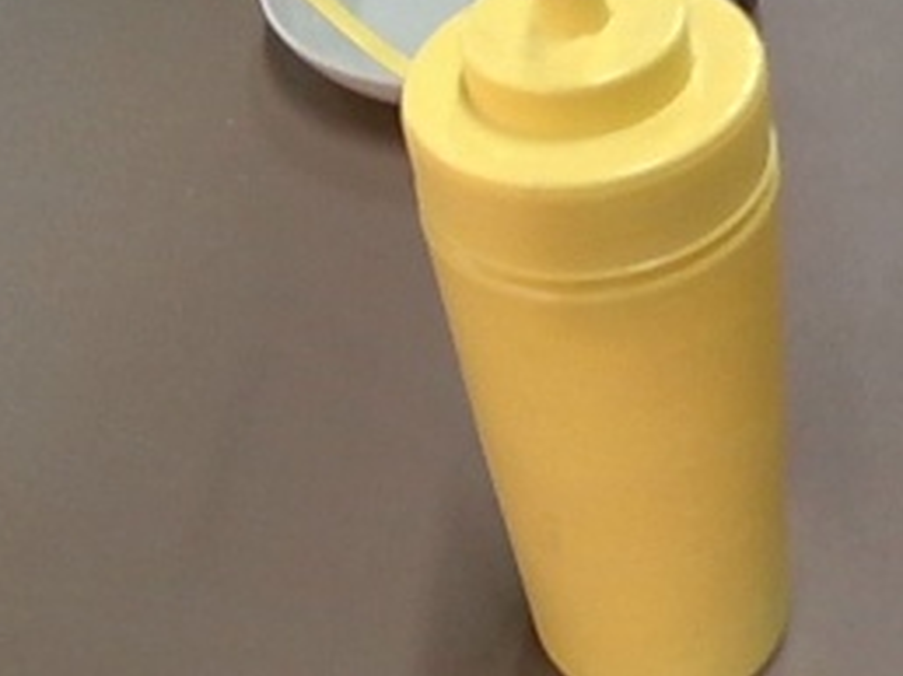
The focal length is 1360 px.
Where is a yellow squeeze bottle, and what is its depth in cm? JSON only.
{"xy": [586, 113], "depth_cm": 20.5}
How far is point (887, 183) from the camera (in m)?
0.435
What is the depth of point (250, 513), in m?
0.370
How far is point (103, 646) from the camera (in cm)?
34.6
